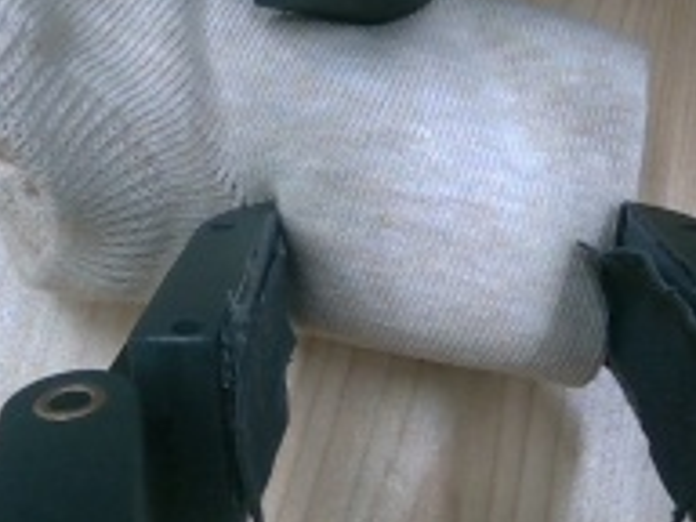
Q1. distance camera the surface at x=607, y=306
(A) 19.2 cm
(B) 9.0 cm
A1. (B)

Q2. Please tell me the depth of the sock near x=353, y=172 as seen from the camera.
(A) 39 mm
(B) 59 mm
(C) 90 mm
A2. (C)

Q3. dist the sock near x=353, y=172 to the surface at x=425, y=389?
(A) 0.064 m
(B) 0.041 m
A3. (B)

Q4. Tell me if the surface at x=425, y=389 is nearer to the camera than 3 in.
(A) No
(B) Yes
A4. (A)

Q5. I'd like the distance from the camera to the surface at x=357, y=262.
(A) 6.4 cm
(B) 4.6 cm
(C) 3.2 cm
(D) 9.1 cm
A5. (D)

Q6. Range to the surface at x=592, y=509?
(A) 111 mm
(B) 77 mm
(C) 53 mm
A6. (A)

